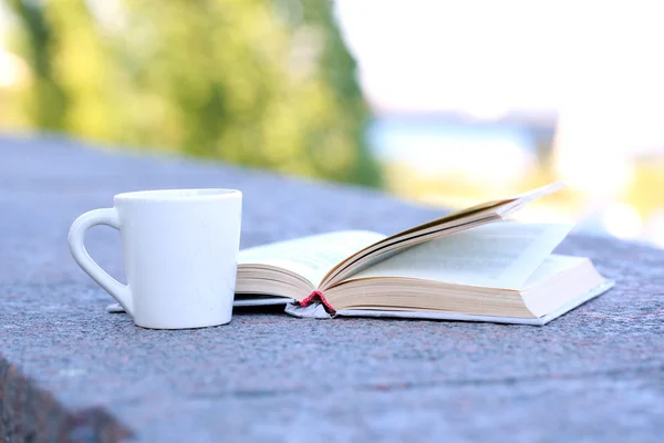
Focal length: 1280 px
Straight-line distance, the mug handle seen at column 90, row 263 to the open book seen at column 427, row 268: 0.209 m.
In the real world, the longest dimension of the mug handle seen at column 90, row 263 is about 0.067 m.
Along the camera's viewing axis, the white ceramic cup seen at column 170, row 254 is 0.762 m out.
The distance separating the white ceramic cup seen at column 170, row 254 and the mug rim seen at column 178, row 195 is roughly 0.057 m.
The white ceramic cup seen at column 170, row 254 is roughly 0.101 m across.
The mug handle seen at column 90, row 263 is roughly 0.032 m across.
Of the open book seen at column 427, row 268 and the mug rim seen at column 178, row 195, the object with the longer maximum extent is the open book.
